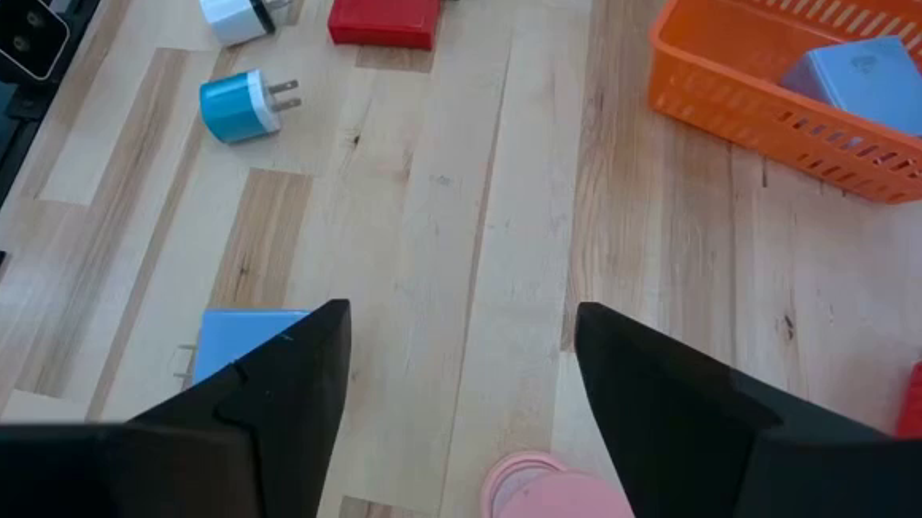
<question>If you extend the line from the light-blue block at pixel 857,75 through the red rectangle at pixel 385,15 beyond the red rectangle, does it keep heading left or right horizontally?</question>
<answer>Left.</answer>
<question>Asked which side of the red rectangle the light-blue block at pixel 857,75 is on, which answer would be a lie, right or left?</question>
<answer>Left.</answer>
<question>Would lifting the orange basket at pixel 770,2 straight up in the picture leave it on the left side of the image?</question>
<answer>No.</answer>
